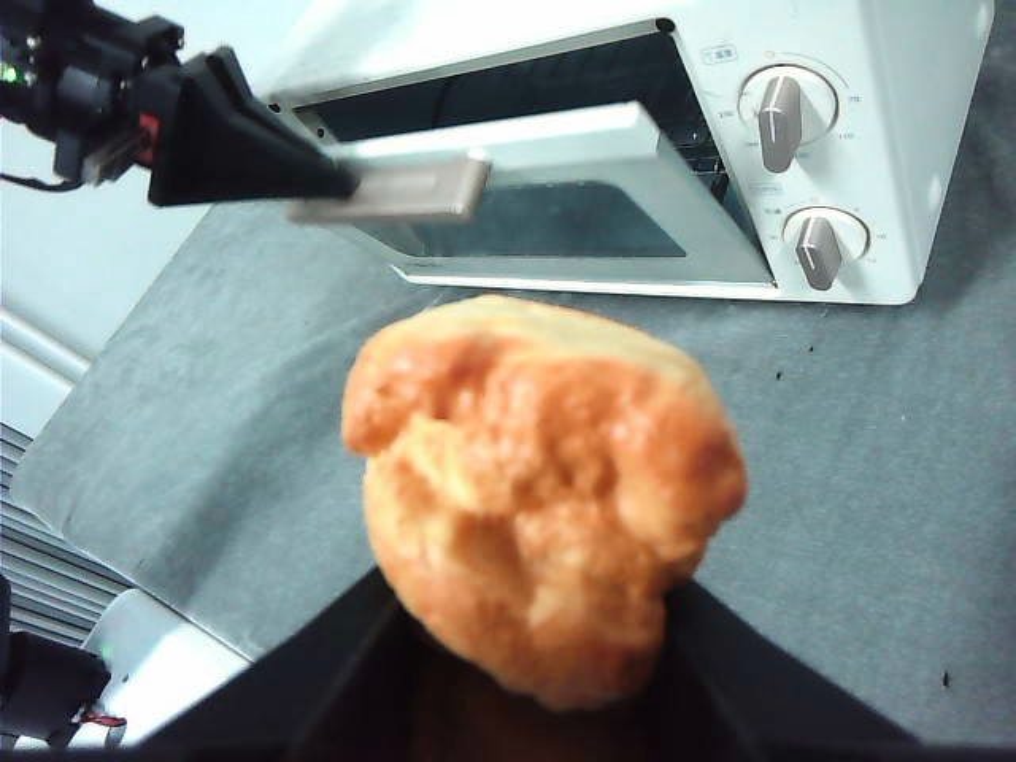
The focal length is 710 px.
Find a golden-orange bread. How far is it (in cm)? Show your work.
Pixel: (556, 475)
Opposite edges: (346, 389), (691, 571)
Size in pixels = sqrt((691 - 346)^2 + (571 - 389)^2) = 390 px
Physical size: about 4.8 cm
Distance from the camera = focal length * physical size / size in pixels = 710 * 4.8 / 390 = 8.7 cm
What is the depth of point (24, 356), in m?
1.466
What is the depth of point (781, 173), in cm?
30.3
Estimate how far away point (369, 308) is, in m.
0.626
